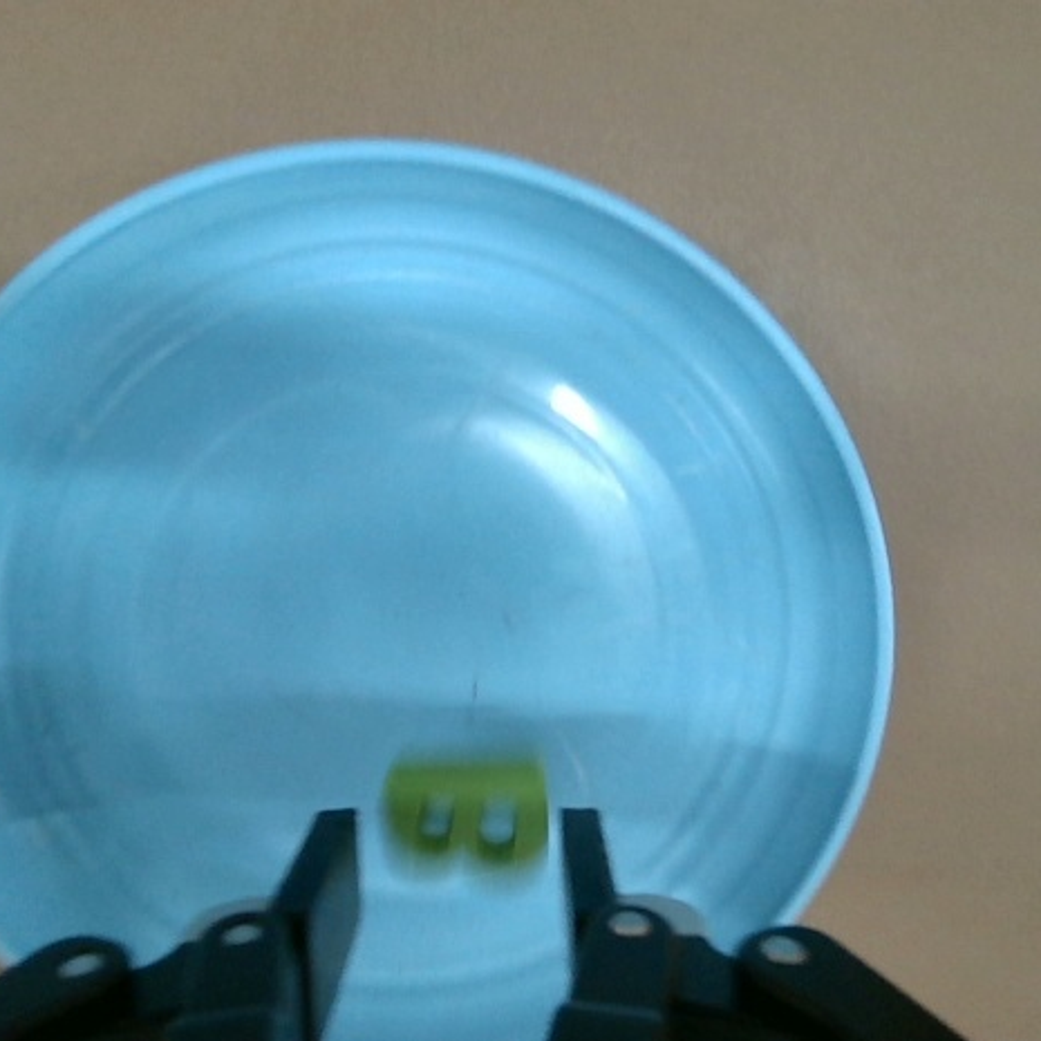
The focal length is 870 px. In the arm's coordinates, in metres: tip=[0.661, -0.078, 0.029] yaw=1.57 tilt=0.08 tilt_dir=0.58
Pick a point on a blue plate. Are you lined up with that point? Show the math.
Blue plate: pixel (357, 457)
Spot straight below the gripper: (457, 803)
Offset right in the picture ~ -0.018 m
Offset up in the picture ~ 0.073 m
Picture right, in the arm's axes = (cos(yaw), sin(yaw)) = (cos(1.57), sin(1.57)) = (0.001, 1.000)
Picture up, in the arm's axes = (-sin(yaw), cos(yaw)) = (-1.000, 0.001)
Move = offset right * picture right + offset up * picture up = -0.018 * (0.001, 1.000) + 0.073 * (-1.000, 0.001) = (-0.073, -0.018) m
New position = tip + move = (0.661, -0.078) + (-0.073, -0.018) = (0.588, -0.096) m
Distance to move = sqrt((-0.073)**2 + (-0.018)**2) = 0.075 m
Lined up (within 0.02 m)? 0.075 >= 0.02, so no
